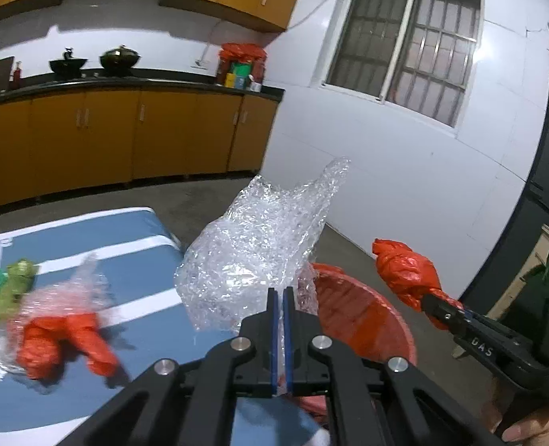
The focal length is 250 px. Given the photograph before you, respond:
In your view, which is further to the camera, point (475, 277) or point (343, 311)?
point (475, 277)

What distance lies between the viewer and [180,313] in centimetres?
28.4

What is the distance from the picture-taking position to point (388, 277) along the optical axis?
0.222 meters

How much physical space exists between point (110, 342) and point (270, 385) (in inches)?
10.11

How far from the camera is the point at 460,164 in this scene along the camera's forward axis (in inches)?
40.55

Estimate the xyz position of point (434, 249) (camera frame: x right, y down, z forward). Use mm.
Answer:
(938, 147, 1208)

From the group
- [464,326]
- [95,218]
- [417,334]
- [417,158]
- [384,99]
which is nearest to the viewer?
[464,326]

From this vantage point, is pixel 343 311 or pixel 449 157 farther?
pixel 449 157

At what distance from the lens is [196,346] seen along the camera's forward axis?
0.818ft

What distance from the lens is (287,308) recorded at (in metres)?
0.099

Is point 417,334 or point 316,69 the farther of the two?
point 316,69

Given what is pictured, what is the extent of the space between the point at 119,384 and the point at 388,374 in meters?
0.257

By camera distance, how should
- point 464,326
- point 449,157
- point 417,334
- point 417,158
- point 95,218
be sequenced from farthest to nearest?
point 417,158 > point 449,157 > point 417,334 > point 95,218 > point 464,326

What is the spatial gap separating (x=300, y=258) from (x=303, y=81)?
6.529ft

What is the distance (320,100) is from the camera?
165.7 cm

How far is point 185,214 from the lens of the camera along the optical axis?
1432 millimetres

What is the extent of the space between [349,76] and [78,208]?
7.111 ft

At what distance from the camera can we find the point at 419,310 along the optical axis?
0.198 metres

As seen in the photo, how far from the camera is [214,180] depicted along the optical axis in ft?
6.479

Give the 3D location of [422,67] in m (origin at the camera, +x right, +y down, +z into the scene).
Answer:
(1.016, -1.108, 1.218)

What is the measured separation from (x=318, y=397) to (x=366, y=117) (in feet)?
5.240

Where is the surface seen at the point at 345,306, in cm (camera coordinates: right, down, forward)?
(14.1, 16.5, 45.0)

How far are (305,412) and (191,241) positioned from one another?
1.135m
